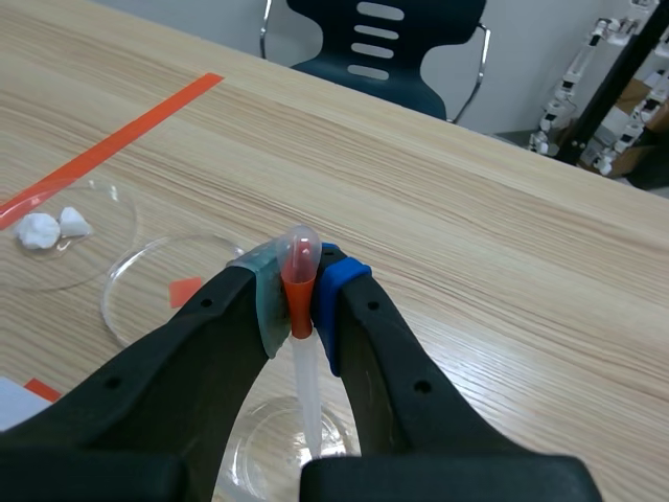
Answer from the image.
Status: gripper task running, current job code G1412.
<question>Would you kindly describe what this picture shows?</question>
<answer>Two dark gripper fingers hold a translucent dropper with an orange band over a light wood-grain table, with clear round dishes nearby and a dark chair in the background.</answer>
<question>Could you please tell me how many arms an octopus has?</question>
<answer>An octopus has eight arms.</answer>
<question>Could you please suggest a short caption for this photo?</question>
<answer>A robotic gripper holds a plastic dropper above a wooden table with clear dishes.</answer>
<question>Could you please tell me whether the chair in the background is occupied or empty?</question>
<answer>It is empty.</answer>
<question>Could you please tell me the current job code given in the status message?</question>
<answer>The current job code is G1412.</answer>
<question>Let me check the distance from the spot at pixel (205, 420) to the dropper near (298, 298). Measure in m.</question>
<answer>Around 0.040 m.</answer>
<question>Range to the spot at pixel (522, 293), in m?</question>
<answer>About 0.298 m.</answer>
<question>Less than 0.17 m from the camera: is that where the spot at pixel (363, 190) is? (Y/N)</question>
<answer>N</answer>
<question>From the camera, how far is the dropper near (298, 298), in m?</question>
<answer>Approximately 0.111 m.</answer>
